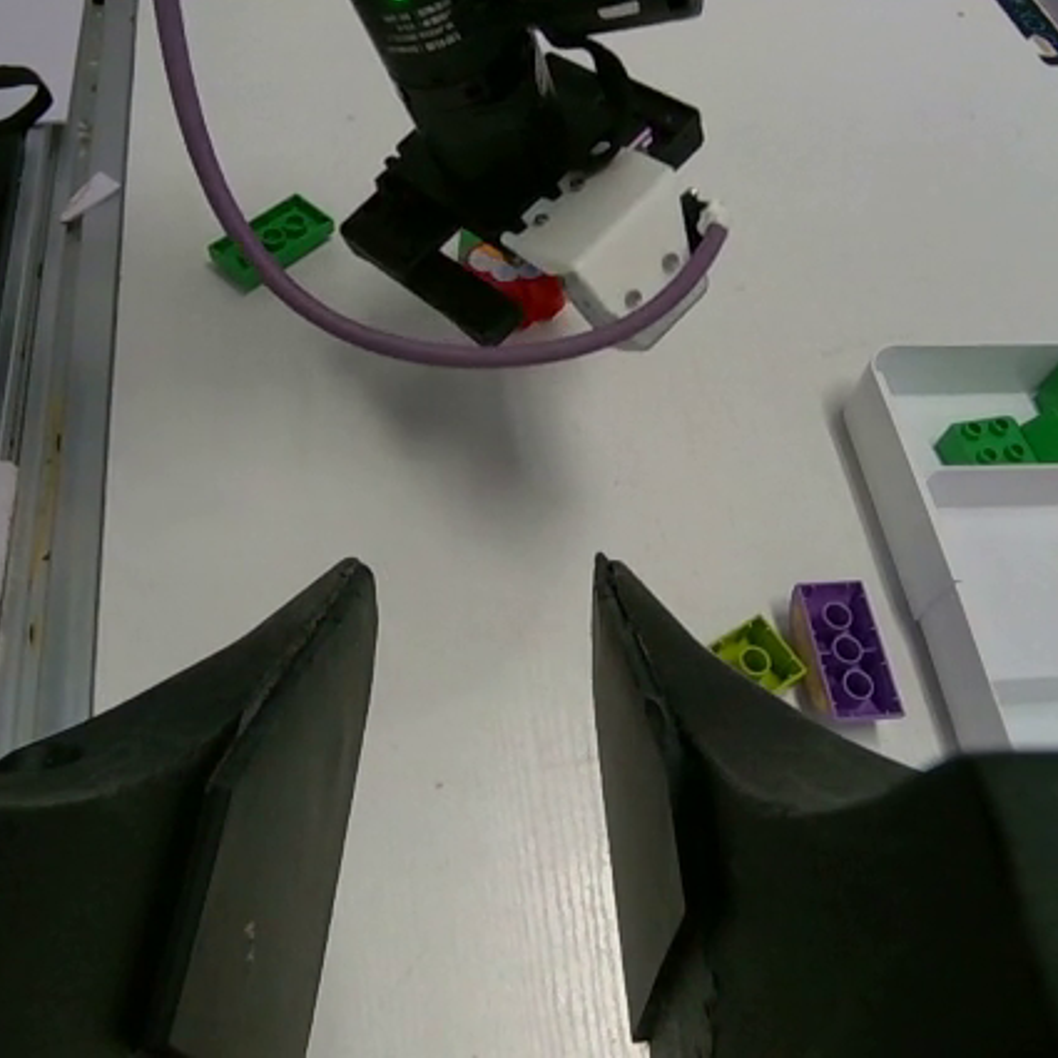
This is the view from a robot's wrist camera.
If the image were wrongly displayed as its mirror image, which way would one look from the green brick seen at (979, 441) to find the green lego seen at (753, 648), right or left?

right

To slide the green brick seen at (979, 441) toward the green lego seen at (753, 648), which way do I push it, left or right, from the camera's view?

left

